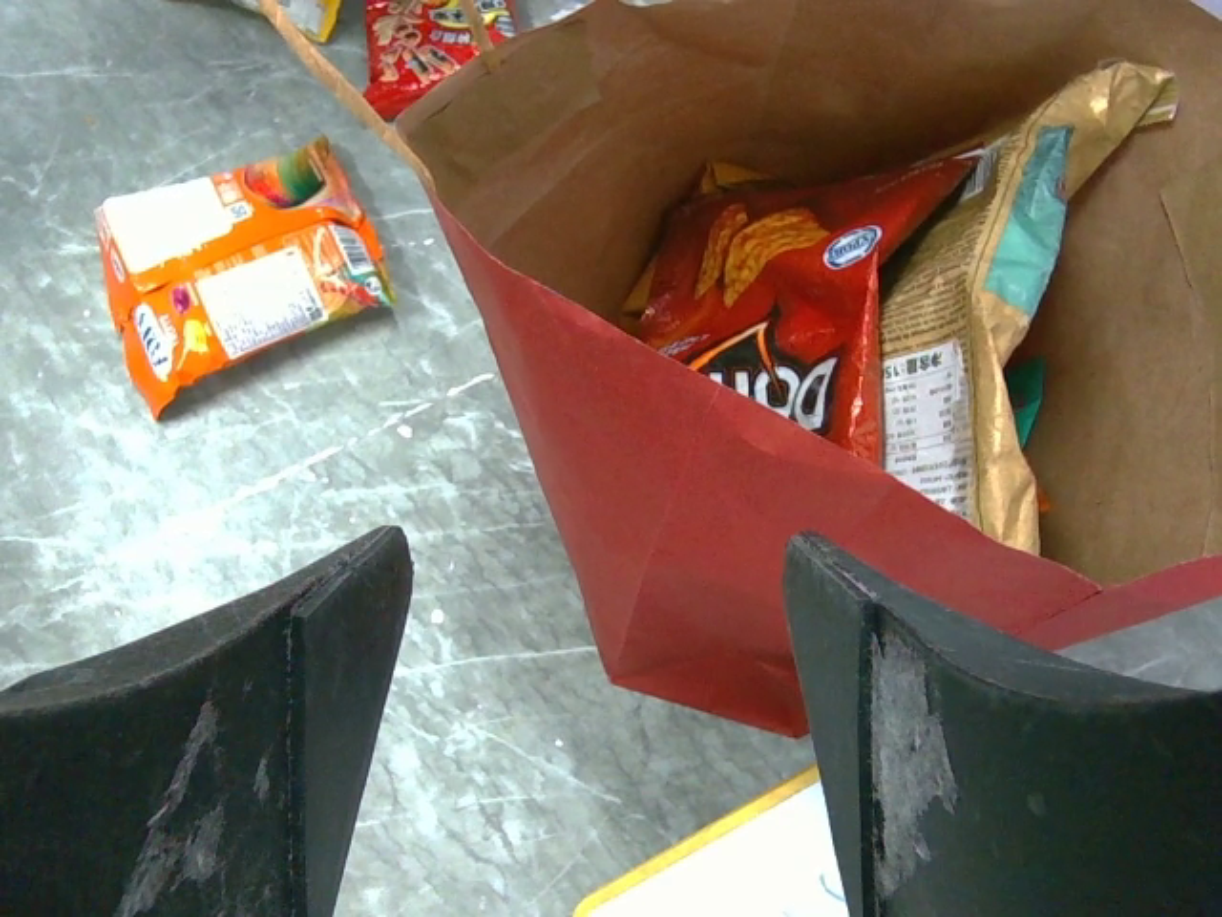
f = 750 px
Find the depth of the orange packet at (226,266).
Close to 43.4 cm.
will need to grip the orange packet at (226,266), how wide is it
Best guess: 15.9 cm.
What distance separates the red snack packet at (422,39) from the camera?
The depth is 51.1 cm.
